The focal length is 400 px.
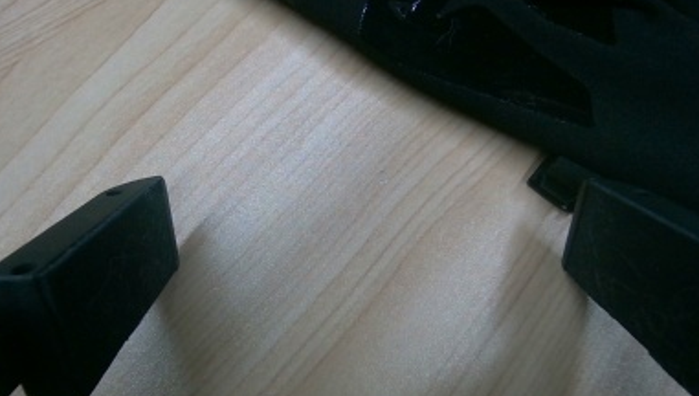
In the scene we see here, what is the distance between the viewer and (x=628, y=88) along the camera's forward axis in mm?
93

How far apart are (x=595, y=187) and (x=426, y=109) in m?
0.05

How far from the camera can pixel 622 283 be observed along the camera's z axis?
73 mm

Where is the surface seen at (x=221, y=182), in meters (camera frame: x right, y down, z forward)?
(-0.033, -0.004, 0.103)

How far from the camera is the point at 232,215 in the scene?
0.10m

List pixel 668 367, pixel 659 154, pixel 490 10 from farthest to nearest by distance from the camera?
pixel 490 10
pixel 659 154
pixel 668 367

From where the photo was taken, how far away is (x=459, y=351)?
3.51 inches

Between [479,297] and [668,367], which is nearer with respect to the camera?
[668,367]

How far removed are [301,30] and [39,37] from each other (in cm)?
8.1

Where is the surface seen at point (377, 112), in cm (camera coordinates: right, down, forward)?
(0.8, -2.4, 11.2)

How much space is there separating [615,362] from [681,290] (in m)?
0.04

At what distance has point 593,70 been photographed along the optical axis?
0.10m

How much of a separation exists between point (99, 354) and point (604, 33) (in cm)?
12.7

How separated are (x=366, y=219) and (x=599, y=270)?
5.1cm

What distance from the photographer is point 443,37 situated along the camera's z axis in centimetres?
11.1

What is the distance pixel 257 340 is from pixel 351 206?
0.04 m

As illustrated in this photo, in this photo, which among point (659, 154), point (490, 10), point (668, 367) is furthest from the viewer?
point (490, 10)

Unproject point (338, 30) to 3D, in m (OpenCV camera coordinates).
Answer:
(-0.003, -0.050, 0.118)

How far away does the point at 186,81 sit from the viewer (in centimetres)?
11.5

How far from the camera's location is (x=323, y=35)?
0.12 metres

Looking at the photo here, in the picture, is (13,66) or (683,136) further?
(13,66)

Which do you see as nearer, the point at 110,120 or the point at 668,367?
the point at 668,367

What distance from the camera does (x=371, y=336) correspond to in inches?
3.54
